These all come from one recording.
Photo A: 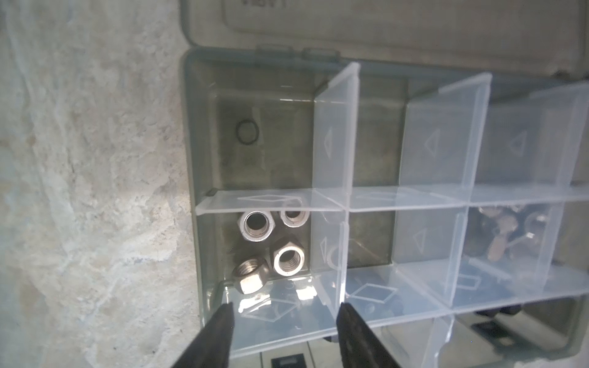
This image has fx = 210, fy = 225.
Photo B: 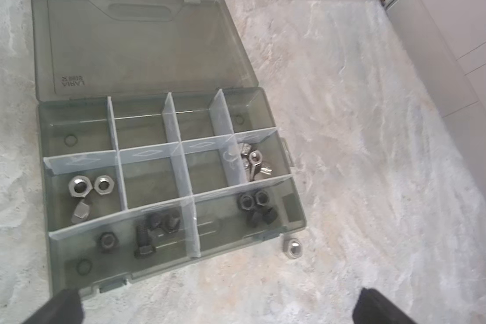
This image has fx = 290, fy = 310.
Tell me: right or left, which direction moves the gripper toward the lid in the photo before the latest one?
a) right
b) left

a

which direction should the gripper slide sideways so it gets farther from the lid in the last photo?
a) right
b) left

a

